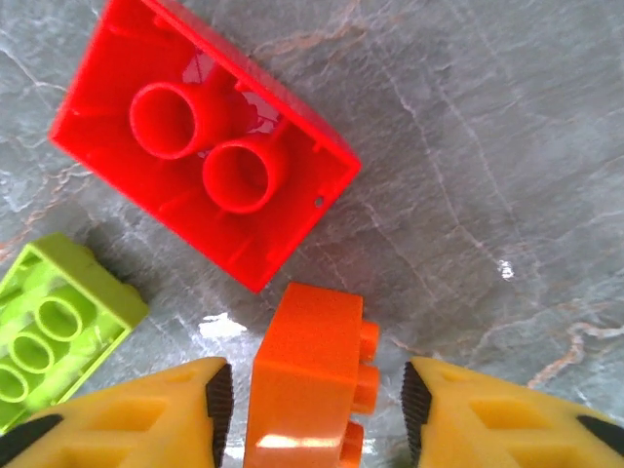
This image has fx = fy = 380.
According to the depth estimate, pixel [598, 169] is 8 cm from the camera.
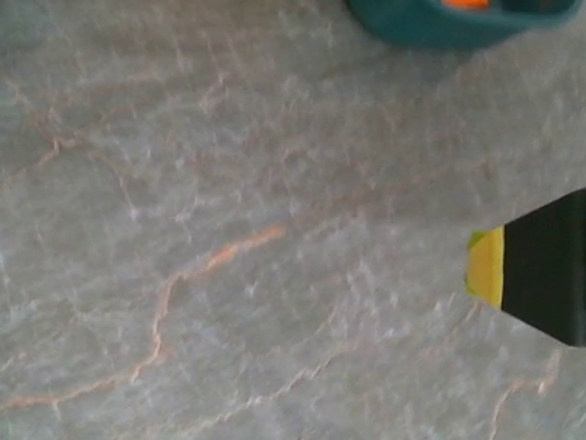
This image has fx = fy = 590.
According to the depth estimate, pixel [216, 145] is 34 cm from the camera.
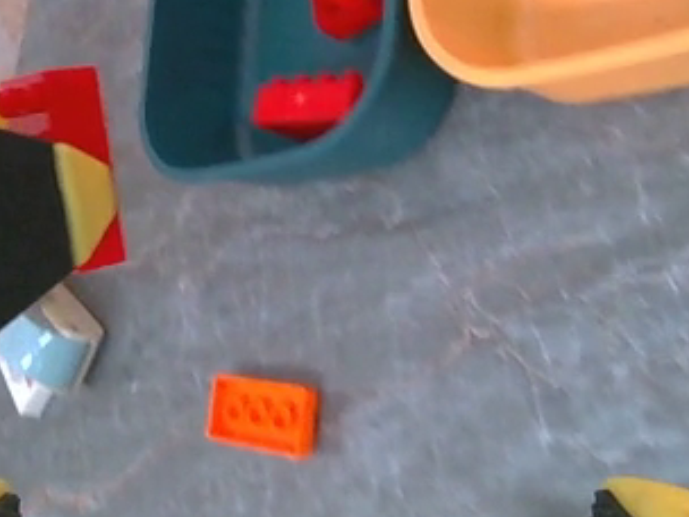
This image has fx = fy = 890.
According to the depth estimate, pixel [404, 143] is 39 cm from the camera.
